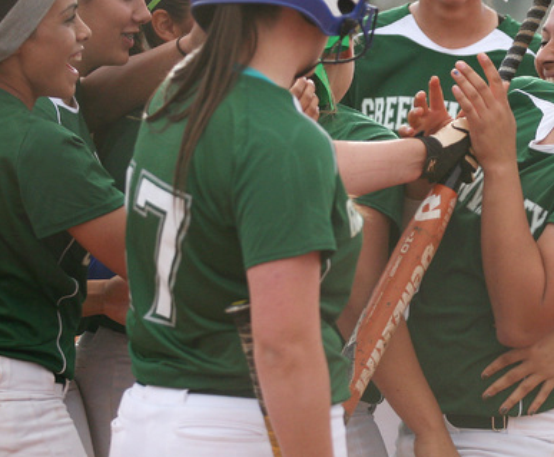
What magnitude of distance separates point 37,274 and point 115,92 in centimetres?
153

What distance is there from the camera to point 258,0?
166 inches

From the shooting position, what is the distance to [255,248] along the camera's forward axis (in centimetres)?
393

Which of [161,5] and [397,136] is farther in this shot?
[161,5]

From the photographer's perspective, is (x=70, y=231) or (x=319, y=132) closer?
(x=319, y=132)

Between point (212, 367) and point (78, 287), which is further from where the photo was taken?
point (78, 287)

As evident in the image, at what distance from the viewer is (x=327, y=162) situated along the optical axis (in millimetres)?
4065

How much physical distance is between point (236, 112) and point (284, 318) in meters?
0.40

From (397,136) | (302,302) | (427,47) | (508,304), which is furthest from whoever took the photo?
(427,47)

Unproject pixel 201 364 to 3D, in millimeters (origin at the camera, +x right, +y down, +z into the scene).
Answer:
(-143, 256, 4251)

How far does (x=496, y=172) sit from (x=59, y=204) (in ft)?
3.43

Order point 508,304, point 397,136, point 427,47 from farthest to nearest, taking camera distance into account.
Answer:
point 427,47 > point 397,136 > point 508,304

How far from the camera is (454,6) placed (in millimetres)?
7751

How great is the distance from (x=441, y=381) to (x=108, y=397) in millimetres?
1500

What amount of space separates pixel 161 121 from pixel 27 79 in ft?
5.32

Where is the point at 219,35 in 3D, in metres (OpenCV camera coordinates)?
(-0.11, -0.37, 4.29)

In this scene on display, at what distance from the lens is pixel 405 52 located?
7.65 meters

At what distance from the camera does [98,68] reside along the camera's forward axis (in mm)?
7559

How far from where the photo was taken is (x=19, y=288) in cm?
565

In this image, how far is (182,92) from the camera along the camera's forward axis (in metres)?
4.30

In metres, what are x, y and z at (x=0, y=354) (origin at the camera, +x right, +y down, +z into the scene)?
(-0.68, 0.31, 5.59)

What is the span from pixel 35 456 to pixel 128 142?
5.42 ft

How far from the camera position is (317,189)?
3983mm
